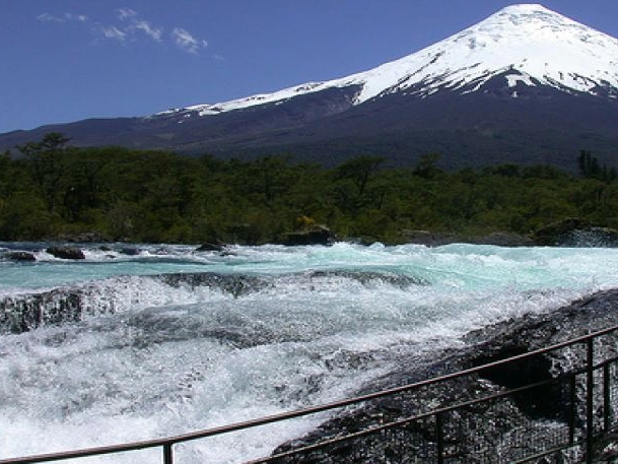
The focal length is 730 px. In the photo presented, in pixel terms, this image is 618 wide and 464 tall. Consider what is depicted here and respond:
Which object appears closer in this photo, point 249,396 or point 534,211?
point 249,396

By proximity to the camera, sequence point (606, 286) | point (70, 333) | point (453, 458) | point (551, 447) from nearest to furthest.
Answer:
point (551, 447) → point (453, 458) → point (70, 333) → point (606, 286)

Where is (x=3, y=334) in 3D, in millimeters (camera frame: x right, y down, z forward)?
(-4610, 1551, 11305)

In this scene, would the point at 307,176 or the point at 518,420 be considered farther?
the point at 307,176

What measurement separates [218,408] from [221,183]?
39.8 m

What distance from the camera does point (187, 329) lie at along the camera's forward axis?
31.9 ft

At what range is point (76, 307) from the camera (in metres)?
12.1

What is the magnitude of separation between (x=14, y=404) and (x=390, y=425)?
547cm

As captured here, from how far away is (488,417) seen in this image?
5.42m

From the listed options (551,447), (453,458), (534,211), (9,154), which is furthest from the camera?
(9,154)

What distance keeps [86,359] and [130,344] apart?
727mm

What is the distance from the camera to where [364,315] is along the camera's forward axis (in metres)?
10.7

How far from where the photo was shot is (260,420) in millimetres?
2907

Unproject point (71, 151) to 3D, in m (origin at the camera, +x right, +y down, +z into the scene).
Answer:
(-14.42, -4.88, 45.29)

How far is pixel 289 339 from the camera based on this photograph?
961 cm

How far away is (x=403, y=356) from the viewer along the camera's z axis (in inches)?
332

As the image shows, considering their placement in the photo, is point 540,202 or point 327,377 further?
point 540,202

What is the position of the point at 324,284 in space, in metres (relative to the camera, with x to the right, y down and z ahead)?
(0.29, 0.99, 13.69)

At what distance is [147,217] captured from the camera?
35746 mm

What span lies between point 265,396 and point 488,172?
58153 millimetres

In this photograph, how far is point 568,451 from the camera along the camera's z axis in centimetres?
525

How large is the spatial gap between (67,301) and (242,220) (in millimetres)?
22862

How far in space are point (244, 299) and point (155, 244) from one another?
66.8 ft
